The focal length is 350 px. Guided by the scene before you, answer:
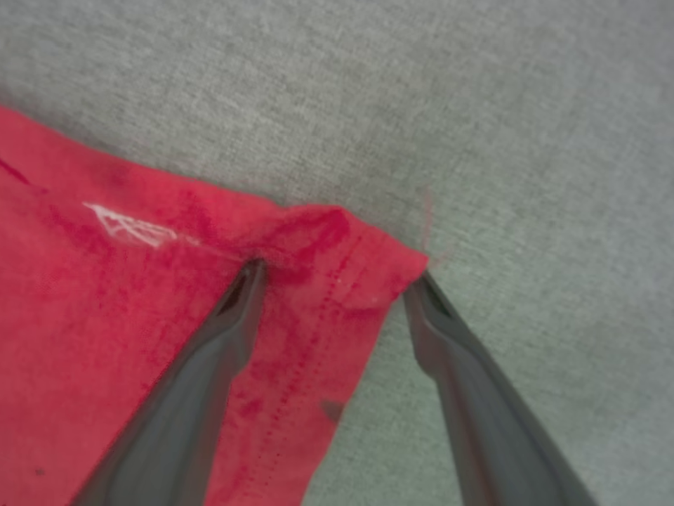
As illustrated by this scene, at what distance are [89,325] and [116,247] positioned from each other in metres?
0.024

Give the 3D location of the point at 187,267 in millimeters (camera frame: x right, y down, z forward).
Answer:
(-40, 4, 91)

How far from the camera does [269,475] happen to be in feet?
0.348

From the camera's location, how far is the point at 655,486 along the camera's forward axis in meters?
0.133

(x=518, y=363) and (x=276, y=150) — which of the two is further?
(x=518, y=363)

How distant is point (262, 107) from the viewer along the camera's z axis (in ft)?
0.282

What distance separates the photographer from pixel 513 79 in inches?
3.69

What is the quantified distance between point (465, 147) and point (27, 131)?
113 millimetres

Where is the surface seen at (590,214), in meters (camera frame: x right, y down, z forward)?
(0.076, -0.012, 0.104)

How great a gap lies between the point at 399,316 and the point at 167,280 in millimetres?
66

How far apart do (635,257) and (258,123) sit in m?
0.122

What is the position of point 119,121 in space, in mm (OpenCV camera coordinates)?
(-54, -33, 82)

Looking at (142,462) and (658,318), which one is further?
(658,318)

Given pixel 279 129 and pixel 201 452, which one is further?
pixel 279 129

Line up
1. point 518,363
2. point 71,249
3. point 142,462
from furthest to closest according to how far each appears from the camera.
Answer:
point 518,363 → point 71,249 → point 142,462

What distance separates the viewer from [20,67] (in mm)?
77

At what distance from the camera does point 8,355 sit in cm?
8.9

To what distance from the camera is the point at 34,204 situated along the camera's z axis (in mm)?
82

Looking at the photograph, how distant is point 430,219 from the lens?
97 mm

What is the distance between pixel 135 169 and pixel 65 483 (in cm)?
9.8

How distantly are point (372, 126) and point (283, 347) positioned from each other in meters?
0.066

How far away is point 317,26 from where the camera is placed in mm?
85

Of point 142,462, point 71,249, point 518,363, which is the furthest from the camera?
point 518,363
